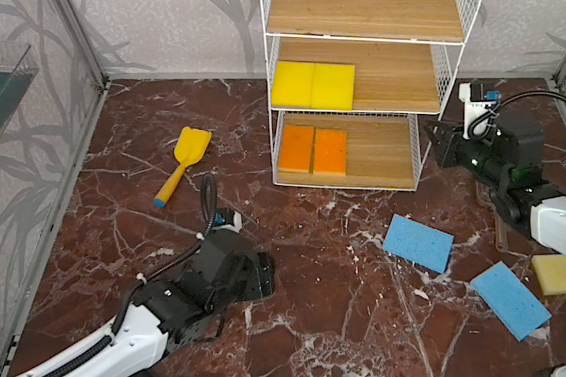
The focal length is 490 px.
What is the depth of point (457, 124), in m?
0.80
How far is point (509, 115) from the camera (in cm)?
71.2
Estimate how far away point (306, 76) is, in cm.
85.9
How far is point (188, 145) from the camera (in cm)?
109.2
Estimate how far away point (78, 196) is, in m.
1.02
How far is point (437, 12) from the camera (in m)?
0.76
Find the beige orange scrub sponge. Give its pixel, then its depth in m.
(294, 152), 1.060 m
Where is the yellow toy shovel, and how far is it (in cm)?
(189, 148), 109.0 cm
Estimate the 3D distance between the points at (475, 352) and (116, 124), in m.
0.89
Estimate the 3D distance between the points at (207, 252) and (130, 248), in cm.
37.3
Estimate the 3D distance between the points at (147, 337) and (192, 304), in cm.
7.3
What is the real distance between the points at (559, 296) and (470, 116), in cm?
39.6
